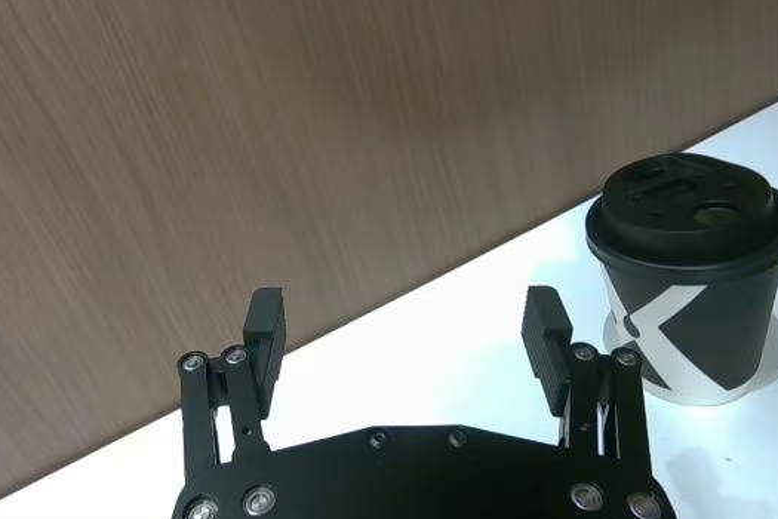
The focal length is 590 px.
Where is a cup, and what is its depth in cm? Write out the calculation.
Position in the image: (692, 235)
Opposite edges: (588, 245), (773, 305)
Size in pixels = √((773 - 588)² + (305 - 245)²) = 194 px
True size ≈ 8.4 cm
Distance from the camera = focal length × true size / size in pixels = 590 × 8.4 / 194 = 25.5 cm
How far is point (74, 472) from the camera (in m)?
0.363
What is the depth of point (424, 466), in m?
0.119
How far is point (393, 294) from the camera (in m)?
0.439
